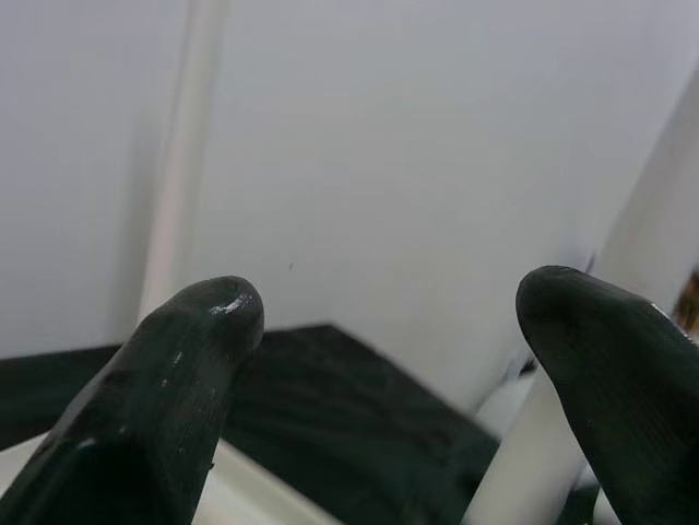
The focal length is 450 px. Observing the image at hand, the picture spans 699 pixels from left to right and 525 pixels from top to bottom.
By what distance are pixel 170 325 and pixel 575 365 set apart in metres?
0.070

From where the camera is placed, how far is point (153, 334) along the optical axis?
6.8 cm

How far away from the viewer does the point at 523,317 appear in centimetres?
9.8

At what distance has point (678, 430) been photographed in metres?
0.059

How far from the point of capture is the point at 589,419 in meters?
0.073

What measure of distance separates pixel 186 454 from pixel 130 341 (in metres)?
0.019

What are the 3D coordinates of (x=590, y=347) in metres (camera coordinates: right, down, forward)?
(0.040, 0.015, 0.075)

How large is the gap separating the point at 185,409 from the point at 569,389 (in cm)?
6.6

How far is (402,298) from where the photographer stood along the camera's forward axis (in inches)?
33.74

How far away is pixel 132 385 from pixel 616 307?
77 mm

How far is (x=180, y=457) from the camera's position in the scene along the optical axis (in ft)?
0.202

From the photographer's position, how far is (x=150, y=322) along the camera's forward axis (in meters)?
0.072

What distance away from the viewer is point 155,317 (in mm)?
73

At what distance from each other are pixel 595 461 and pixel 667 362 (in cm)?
2.3

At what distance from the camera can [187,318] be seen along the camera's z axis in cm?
7.3

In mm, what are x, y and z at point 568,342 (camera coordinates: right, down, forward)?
(40, 15, 81)

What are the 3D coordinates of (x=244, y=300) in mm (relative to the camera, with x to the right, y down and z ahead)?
(-22, 8, 87)
